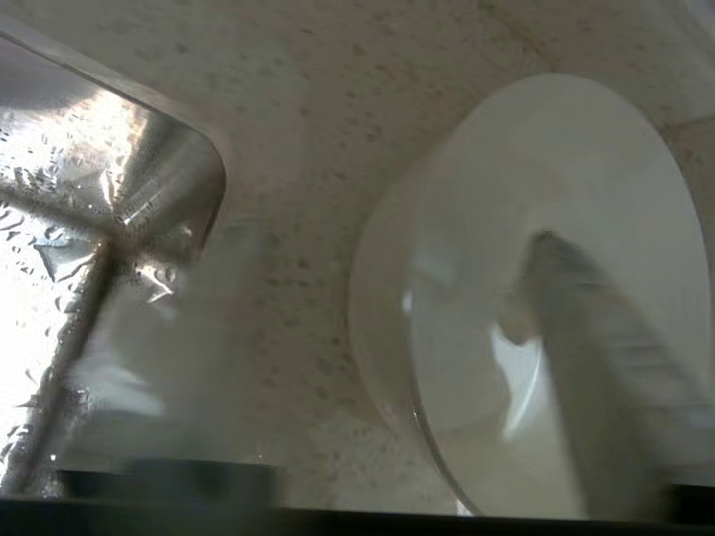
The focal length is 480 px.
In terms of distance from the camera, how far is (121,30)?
0.398 feet

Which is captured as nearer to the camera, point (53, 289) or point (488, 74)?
point (488, 74)

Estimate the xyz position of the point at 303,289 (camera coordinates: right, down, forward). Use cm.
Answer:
(-1.6, 0.6, 14.5)

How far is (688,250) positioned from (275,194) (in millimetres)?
140

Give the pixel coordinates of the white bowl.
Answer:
(544, 186)

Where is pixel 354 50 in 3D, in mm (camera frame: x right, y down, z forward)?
(-1, -70, 156)

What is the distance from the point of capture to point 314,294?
0.146 metres

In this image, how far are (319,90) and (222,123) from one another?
3.3cm

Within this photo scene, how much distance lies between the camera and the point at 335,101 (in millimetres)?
152

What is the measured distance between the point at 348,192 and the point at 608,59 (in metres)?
0.129

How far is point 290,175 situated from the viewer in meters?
0.144

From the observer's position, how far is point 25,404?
27.7cm

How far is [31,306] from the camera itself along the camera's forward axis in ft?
0.925

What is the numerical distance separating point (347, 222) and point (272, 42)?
5.8 cm

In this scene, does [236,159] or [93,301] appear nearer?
[236,159]

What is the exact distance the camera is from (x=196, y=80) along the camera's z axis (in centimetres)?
13.1

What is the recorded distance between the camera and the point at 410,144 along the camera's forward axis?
16.7 cm

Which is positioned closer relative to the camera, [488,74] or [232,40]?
[232,40]
